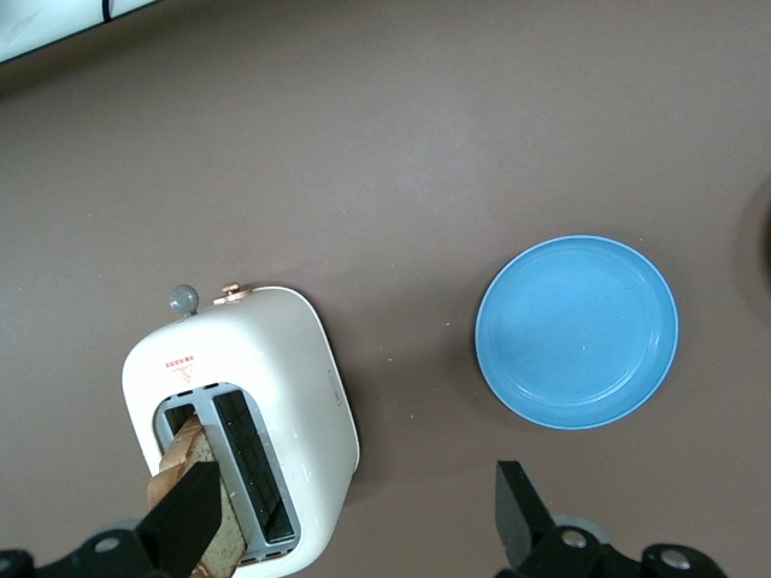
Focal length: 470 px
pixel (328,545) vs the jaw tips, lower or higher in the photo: lower
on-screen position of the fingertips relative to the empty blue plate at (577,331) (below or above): below
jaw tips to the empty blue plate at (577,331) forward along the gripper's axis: 31.8cm
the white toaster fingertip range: 20.3cm
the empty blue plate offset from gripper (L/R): 20.4cm right
